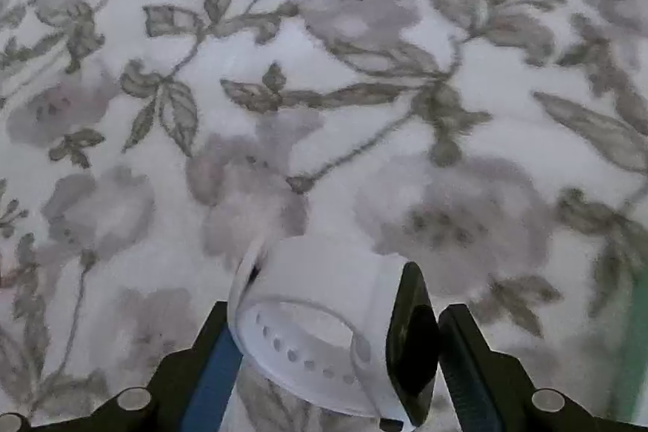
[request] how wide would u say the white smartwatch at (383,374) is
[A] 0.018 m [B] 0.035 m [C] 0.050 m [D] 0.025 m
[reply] C
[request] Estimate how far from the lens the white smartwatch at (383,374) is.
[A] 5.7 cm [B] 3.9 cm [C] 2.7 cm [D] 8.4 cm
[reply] D
